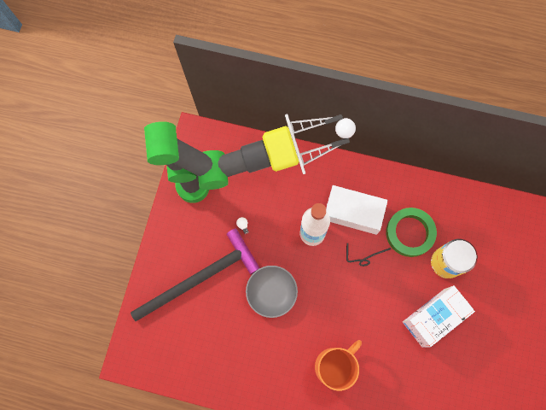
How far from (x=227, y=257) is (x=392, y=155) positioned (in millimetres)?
572

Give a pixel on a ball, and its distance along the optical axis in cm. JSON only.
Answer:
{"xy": [345, 128], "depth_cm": 112.8}

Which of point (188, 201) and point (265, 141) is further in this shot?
point (188, 201)

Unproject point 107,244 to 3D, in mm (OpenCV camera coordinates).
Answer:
(-584, 140, 2034)

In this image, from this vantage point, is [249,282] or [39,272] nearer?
[249,282]

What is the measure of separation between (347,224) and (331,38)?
1.12 meters

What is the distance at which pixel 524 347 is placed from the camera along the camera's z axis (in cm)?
128.9

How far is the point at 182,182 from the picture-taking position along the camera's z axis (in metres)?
1.23

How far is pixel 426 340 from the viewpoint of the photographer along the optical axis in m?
1.22

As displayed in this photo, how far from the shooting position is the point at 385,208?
1.31 m

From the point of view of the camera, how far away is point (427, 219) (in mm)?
1337

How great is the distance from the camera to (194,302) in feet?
4.34

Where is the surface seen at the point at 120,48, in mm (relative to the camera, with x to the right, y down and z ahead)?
(-587, -604, 2220)

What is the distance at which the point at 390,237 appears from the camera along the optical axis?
1.33 metres

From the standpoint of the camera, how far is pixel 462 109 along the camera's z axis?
4.056ft

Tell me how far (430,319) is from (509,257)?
0.886ft

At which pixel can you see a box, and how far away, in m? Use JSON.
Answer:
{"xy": [438, 317], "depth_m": 1.228}

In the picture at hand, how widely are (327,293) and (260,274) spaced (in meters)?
0.16

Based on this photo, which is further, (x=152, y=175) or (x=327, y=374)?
(x=152, y=175)
